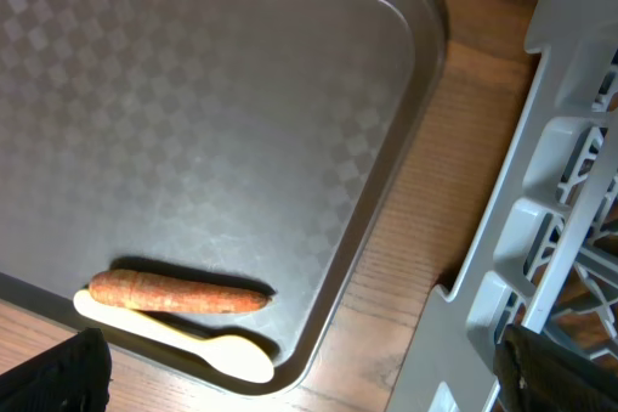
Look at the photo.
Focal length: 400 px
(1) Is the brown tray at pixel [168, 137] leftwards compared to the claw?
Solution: yes
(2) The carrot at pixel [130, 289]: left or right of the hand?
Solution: left
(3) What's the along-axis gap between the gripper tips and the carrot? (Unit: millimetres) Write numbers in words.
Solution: one hundred fifty-two millimetres
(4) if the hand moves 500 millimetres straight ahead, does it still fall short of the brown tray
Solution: no
